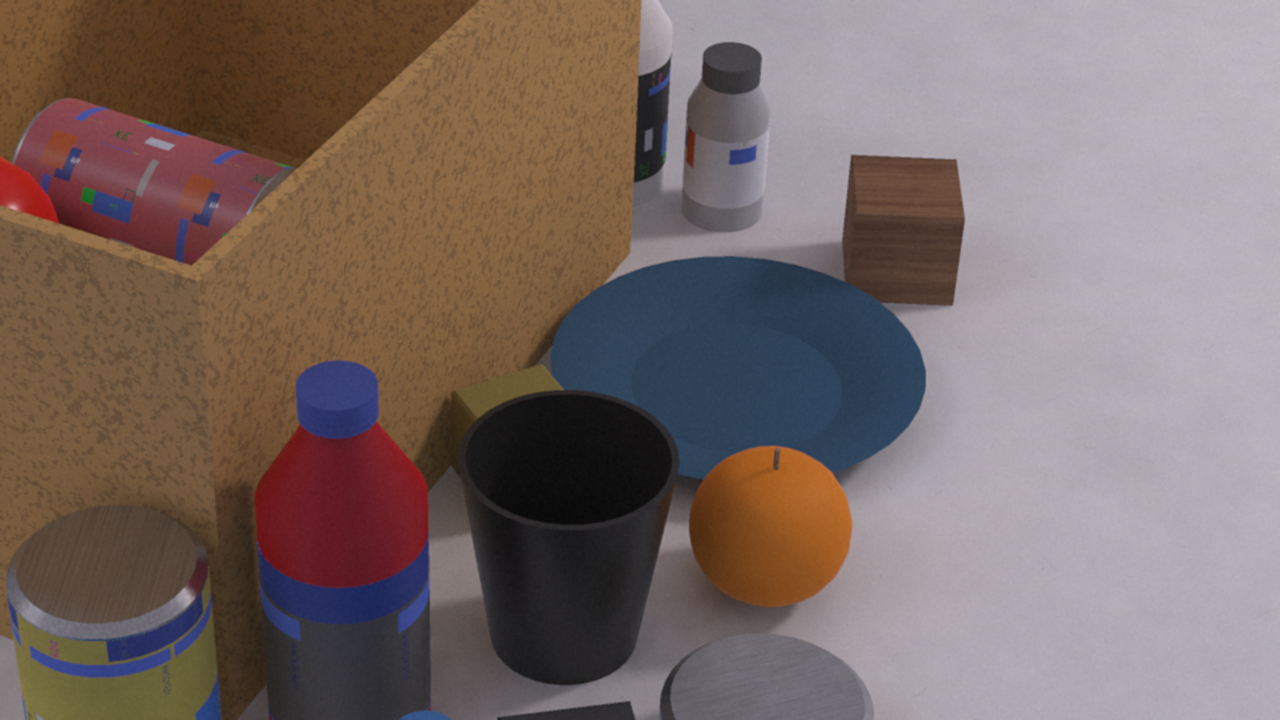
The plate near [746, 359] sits 123.9 centimeters from the camera.
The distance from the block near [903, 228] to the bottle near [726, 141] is 10.5 centimeters.
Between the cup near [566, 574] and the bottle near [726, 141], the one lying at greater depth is the bottle.
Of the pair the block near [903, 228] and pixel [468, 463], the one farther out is the block near [903, 228].
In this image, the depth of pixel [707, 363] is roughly 123.5 centimeters.
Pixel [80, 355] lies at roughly 95.3 centimeters from the camera.
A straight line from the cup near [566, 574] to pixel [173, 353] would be 18.4 centimeters long.
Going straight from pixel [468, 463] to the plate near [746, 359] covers 24.3 centimeters.
